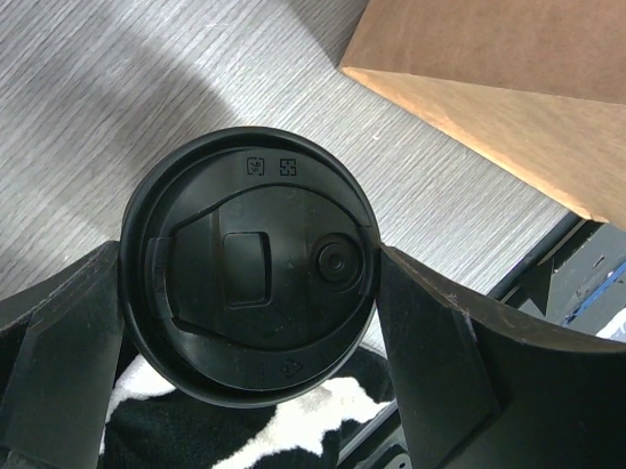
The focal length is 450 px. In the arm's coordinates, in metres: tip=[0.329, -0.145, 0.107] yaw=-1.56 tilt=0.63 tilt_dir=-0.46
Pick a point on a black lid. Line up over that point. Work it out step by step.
Black lid: pixel (250, 264)
Spot straight below the gripper: (252, 252)
Offset right in the picture ≈ -0.006 m
Offset up in the picture ≈ 0.005 m (as if seen from straight overhead; perspective puts the point's pixel below the landing spot)
Picture right, in the arm's axes = (cos(yaw), sin(yaw)) = (cos(-1.56), sin(-1.56)) = (0.011, -1.000)
Picture up, in the arm's axes = (-sin(yaw), cos(yaw)) = (1.000, 0.011)
Move = offset right × picture right + offset up × picture up = -0.006 × (0.011, -1.000) + 0.005 × (1.000, 0.011) = (0.005, 0.006) m
Target = tip + move = (0.329, -0.145) + (0.005, 0.006) = (0.334, -0.139) m
Distance to move = √(0.005² + 0.006²) = 0.008 m
Already lined up (within 0.02 m)? 0.008 < 0.02, so yes
